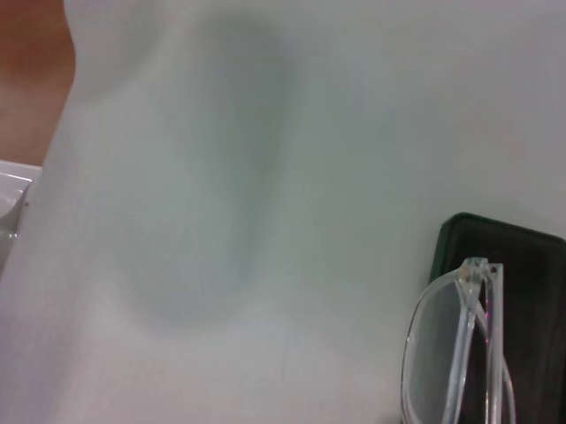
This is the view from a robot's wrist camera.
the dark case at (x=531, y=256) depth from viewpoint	0.274 metres
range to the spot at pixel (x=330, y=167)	0.297 metres
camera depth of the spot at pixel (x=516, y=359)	0.258 metres
